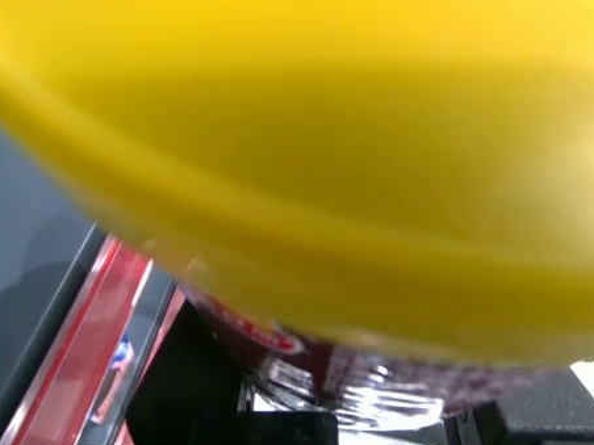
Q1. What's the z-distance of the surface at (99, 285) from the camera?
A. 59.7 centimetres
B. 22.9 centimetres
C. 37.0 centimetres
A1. B

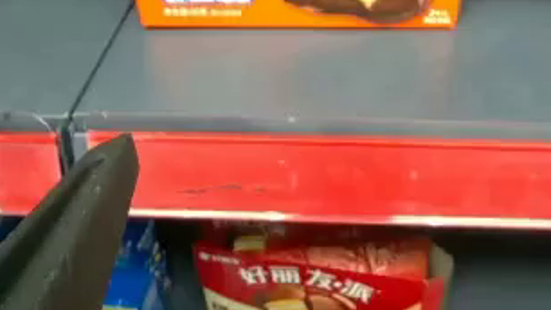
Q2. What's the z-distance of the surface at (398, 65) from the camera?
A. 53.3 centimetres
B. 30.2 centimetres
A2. B

